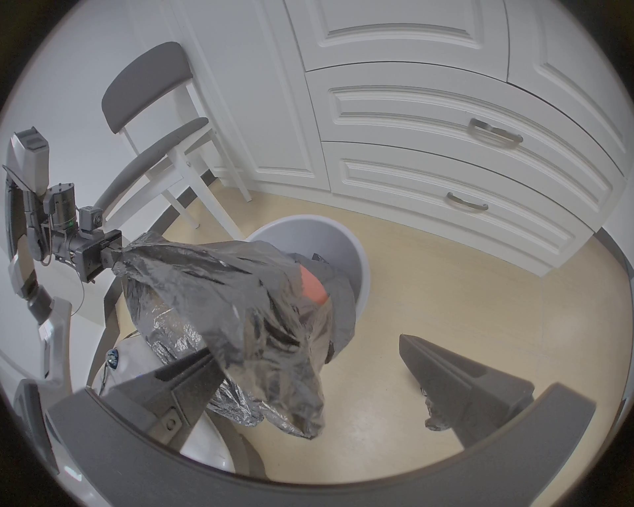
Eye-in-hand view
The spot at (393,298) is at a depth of 41.4 cm.
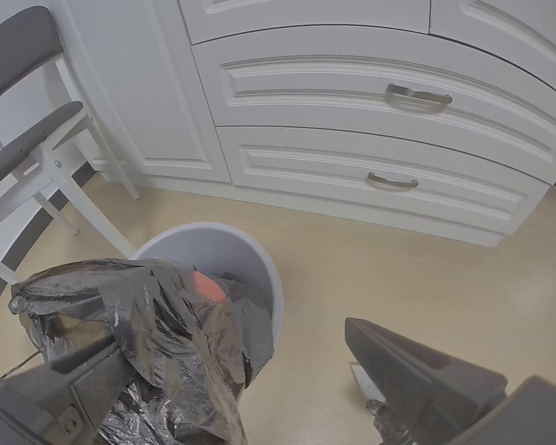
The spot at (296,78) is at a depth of 31.1 cm.
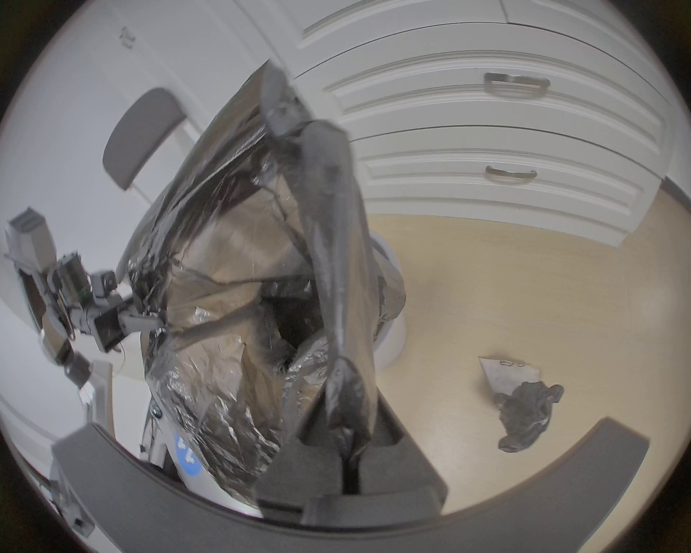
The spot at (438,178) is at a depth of 37.7 cm.
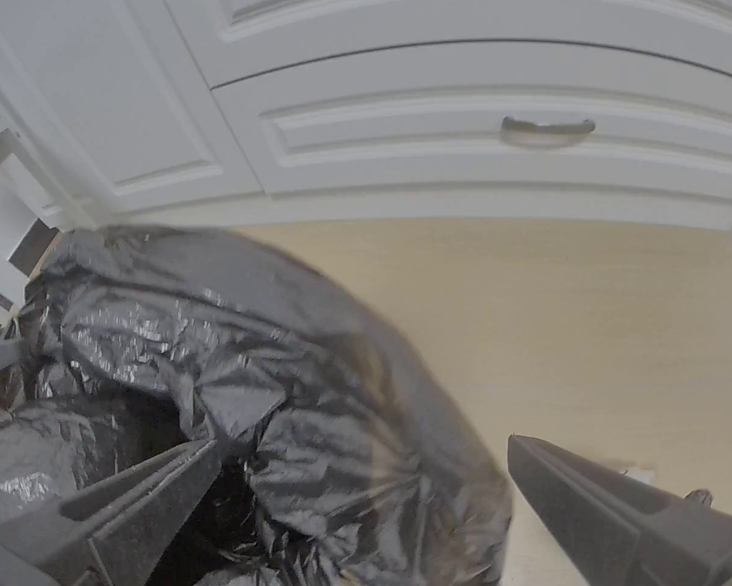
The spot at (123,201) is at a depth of 53.3 cm.
